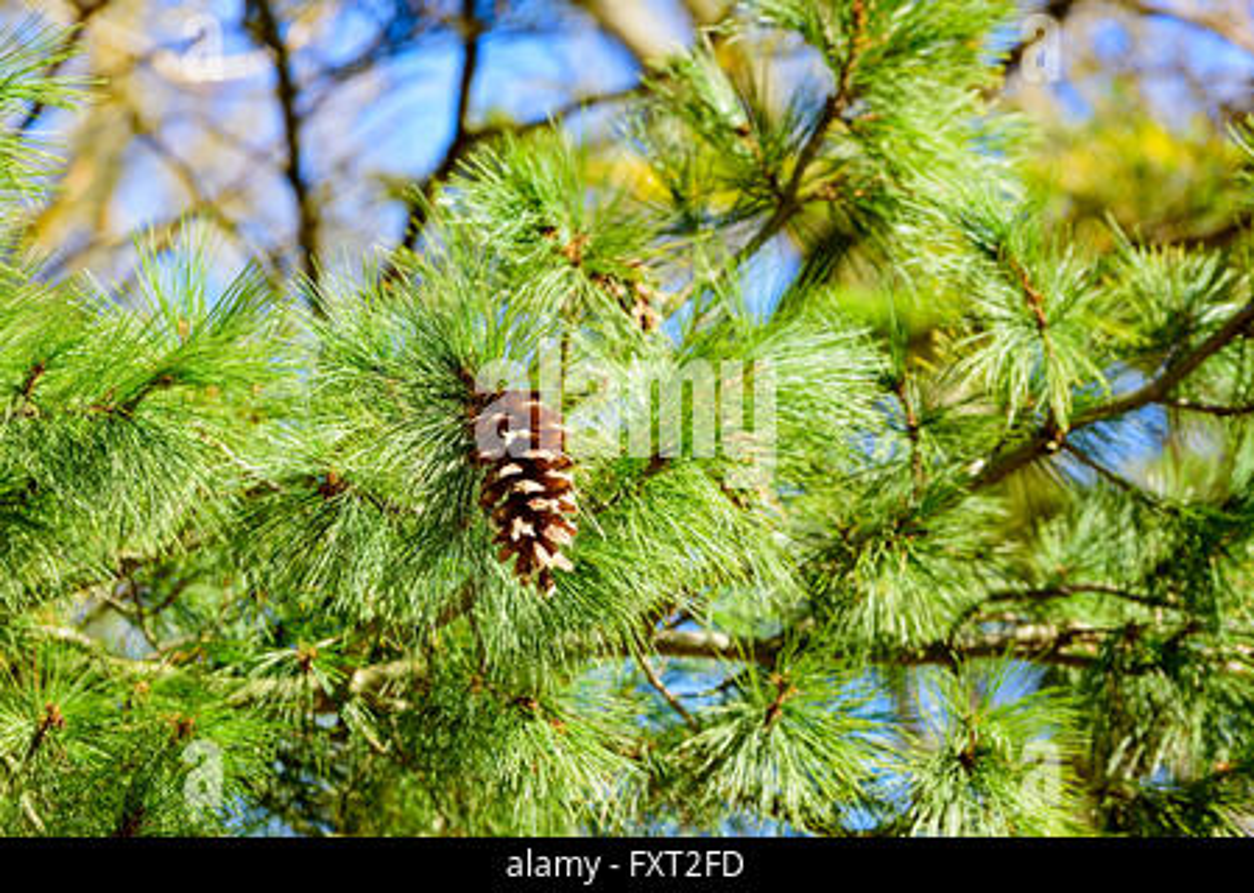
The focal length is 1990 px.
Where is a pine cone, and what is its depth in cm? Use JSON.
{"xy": [526, 484], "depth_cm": 101.3}
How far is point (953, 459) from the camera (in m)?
1.375
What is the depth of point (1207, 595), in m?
1.341
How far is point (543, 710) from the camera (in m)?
1.272
